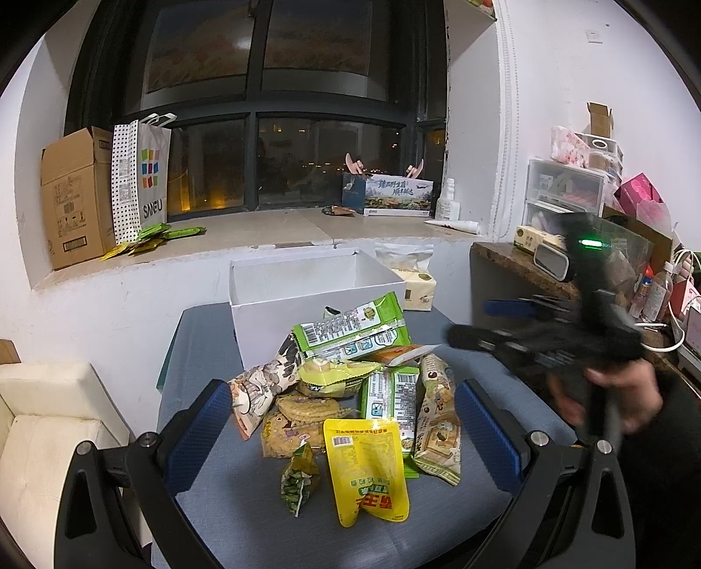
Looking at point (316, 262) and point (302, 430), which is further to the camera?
point (316, 262)

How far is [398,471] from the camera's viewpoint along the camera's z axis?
240mm

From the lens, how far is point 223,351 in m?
0.439

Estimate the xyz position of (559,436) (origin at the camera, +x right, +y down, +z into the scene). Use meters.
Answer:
(0.323, 0.202, 0.274)

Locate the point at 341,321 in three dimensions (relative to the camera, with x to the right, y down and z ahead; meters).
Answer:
(-0.005, 0.025, 0.365)

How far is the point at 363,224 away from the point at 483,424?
778mm

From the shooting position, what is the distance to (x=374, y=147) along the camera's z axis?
1.078 metres

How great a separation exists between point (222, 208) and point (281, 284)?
25.82 inches

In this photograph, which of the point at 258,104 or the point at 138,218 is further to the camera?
the point at 258,104

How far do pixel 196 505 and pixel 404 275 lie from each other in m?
0.548

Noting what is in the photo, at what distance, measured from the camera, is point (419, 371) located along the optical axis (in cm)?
35.2

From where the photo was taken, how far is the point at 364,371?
0.311 m

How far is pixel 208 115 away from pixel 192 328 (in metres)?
0.846

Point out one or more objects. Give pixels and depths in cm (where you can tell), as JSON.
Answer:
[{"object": "grey-blue table", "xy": [245, 517], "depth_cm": 19.7}, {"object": "cardboard box", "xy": [75, 196]}, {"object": "open white box", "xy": [306, 284], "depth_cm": 59.8}, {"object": "tissue pack", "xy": [416, 286], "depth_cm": 56.5}, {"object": "yellow pouch", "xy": [366, 468], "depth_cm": 23.7}, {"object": "green packet", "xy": [350, 333], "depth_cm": 36.4}]

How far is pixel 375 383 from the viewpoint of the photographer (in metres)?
0.325

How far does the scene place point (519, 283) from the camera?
38.92 inches

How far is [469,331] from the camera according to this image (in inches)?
6.72
